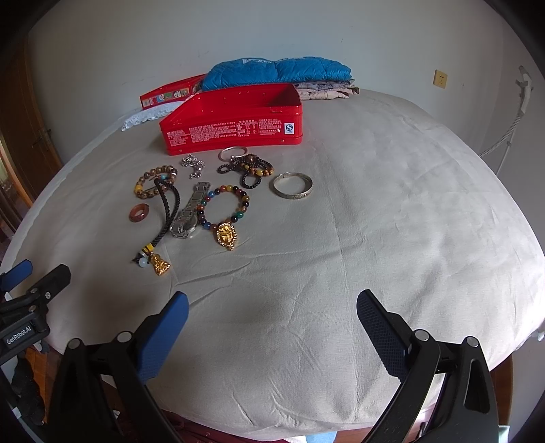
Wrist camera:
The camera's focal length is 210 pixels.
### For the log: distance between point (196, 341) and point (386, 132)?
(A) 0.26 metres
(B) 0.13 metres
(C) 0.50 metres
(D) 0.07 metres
C

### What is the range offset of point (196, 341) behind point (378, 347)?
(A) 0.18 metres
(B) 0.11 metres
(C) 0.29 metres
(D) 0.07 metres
D

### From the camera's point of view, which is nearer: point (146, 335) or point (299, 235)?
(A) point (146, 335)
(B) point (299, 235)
A

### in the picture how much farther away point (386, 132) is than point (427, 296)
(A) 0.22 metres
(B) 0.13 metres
A

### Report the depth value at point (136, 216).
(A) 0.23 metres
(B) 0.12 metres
A

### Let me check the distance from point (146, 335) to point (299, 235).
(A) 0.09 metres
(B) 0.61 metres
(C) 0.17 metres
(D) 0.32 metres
C

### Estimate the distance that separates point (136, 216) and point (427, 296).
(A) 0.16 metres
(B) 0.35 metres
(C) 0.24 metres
B

